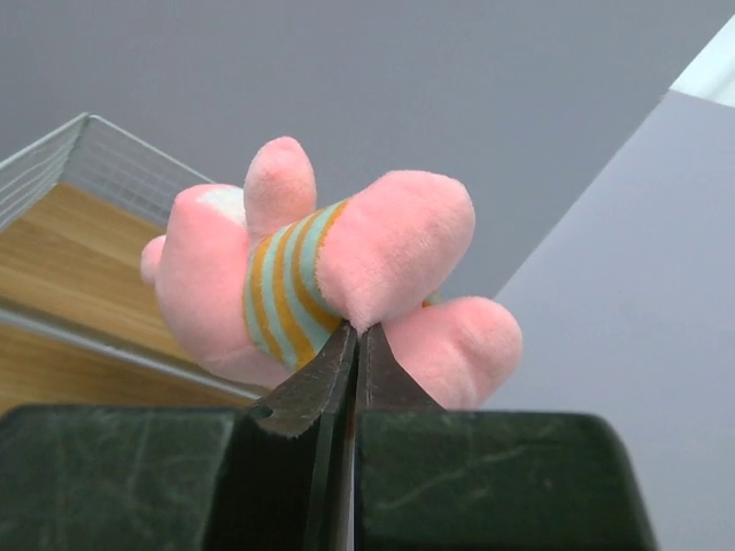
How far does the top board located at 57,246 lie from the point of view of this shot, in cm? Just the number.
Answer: 32.9
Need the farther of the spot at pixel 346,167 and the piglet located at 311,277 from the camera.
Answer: spot at pixel 346,167
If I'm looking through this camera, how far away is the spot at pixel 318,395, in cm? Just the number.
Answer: 8.4
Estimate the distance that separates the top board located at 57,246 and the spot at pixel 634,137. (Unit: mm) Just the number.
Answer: 654
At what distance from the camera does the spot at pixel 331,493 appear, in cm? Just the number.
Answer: 6.6
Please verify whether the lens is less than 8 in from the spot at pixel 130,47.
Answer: No
